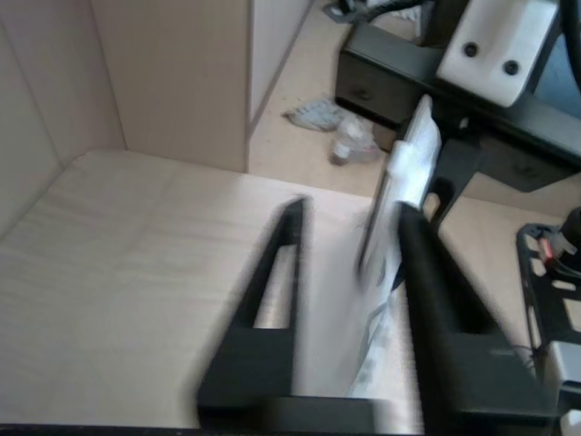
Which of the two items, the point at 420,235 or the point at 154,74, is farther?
the point at 154,74

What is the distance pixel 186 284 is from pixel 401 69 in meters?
0.226

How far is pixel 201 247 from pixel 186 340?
8.4cm

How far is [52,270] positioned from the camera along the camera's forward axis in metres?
0.316

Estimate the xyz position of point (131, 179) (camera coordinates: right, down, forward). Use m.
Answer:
(-0.152, -0.037, 0.388)

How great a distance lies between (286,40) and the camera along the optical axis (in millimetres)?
2189

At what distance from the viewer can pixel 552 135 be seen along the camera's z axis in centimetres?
17.1

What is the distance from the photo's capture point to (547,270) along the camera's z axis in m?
0.563

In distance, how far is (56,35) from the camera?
323 millimetres

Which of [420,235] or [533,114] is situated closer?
[420,235]

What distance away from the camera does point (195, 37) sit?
0.320 m

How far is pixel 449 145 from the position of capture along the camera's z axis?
186 mm

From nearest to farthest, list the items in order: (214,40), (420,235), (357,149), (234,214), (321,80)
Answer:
(420,235) → (214,40) → (234,214) → (357,149) → (321,80)

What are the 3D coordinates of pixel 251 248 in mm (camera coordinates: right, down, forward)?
(-34, 27, 351)

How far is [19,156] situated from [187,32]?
0.581 feet

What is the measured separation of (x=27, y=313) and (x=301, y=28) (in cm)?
259.9

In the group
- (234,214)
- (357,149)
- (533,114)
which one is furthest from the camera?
(357,149)

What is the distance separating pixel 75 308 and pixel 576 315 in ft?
1.980

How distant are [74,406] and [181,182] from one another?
209 mm

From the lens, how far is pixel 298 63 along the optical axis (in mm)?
2197

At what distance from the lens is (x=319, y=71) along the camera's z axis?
2.161 m

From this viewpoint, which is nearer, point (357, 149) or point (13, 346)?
point (13, 346)

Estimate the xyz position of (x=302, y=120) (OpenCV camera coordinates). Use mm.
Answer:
(59, -447, 1815)
